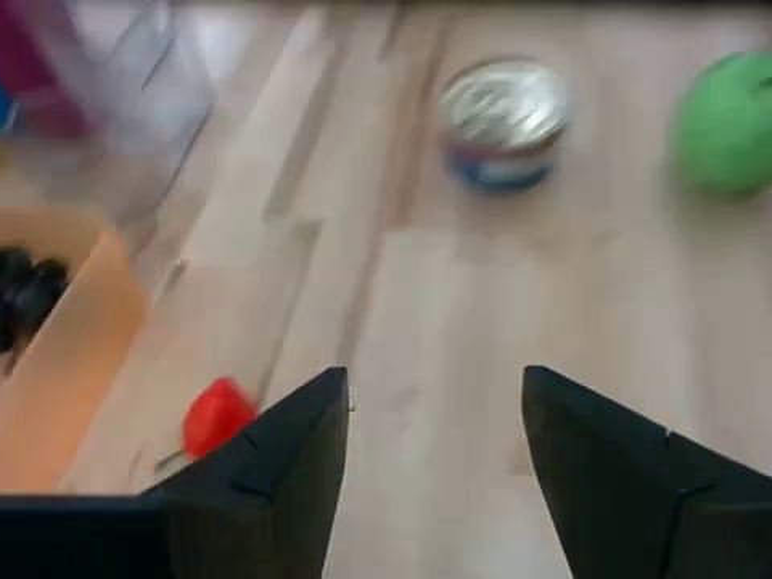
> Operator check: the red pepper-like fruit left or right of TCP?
left
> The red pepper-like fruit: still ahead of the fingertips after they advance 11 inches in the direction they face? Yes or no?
No.
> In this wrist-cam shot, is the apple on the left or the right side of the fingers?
right
